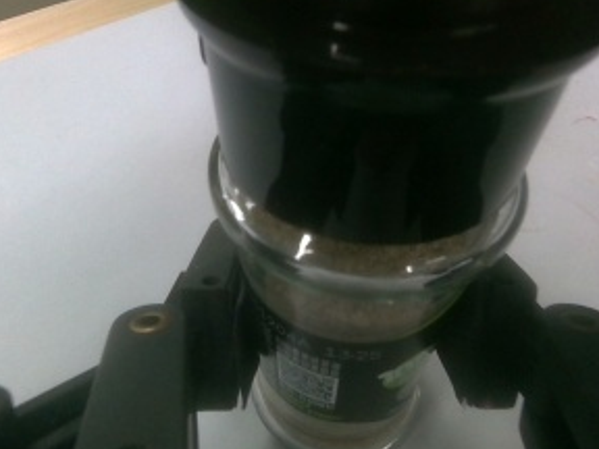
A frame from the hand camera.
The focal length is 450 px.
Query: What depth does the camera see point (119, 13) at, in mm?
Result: 324 mm
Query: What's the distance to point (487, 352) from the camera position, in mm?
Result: 67 mm
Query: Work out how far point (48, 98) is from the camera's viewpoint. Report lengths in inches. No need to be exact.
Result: 8 in
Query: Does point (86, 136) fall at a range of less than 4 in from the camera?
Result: no
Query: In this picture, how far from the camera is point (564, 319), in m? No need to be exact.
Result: 0.06 m
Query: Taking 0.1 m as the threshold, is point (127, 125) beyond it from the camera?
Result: yes
